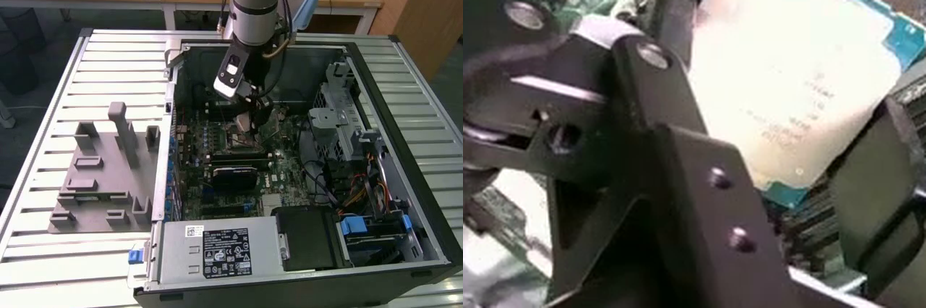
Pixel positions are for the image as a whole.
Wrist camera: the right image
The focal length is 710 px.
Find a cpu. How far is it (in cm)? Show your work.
Pixel: (805, 77)
Edge pixels: (694, 14), (866, 124)
Size in pixels = √((866 - 694)² + (124 - 14)²) = 204 px
True size ≈ 4.3 cm
Depth = focal length · true size / size in pixels = 710 · 4.3 / 204 = 15.0 cm
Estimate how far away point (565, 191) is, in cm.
11.1
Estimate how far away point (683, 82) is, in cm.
10.8
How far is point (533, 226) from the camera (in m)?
0.249
